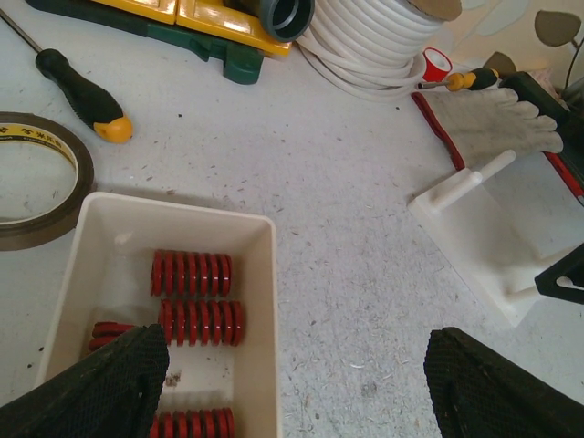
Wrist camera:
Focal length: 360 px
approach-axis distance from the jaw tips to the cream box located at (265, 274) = 0.113 metres
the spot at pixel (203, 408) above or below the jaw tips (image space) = below
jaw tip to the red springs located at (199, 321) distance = 0.146 metres
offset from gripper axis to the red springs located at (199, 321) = 0.064 metres left and 0.081 metres down
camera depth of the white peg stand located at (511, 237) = 0.430 metres
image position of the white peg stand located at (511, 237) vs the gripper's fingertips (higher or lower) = higher
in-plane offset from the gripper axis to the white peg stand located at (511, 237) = 0.256 metres right and 0.130 metres down
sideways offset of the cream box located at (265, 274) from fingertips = 0.022 metres left
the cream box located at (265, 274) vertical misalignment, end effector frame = 0.052 metres down
